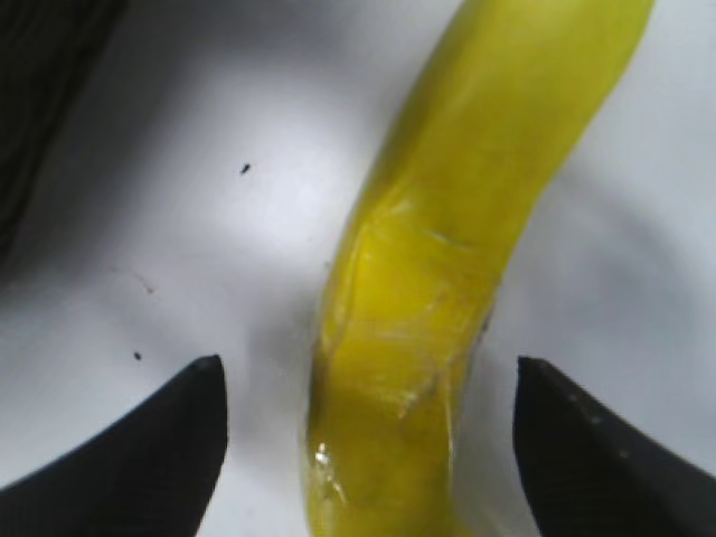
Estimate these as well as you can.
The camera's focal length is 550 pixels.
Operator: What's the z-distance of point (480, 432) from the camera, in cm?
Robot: 14.8 centimetres.
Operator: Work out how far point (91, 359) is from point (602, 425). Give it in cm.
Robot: 12.6 centimetres.
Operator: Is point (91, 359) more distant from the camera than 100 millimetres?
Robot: Yes.
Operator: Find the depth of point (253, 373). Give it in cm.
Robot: 14.8 centimetres.
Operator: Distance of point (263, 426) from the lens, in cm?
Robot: 15.1 centimetres.
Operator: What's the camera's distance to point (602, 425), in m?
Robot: 0.088 metres.
